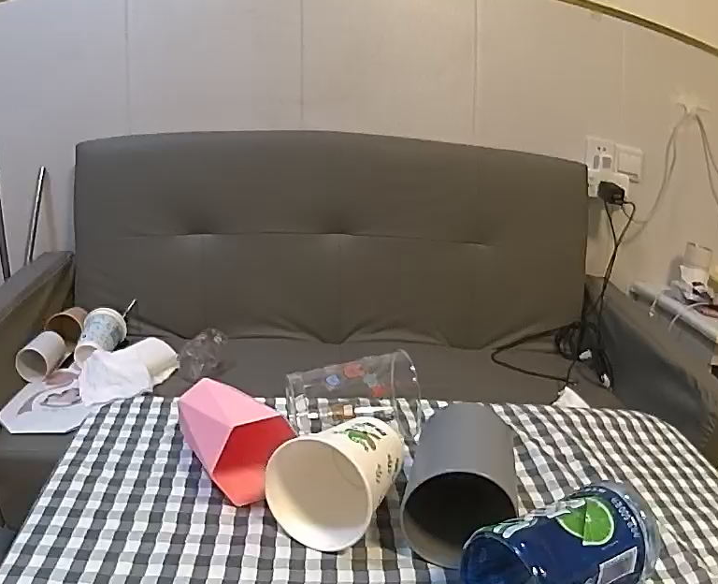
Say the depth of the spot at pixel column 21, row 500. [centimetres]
78.1cm
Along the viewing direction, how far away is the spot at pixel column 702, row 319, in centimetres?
117.4cm
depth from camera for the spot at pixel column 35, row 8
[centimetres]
113.2cm
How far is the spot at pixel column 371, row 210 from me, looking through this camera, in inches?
48.9in
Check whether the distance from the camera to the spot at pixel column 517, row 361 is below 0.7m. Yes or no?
no
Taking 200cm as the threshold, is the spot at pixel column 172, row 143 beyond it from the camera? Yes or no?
no
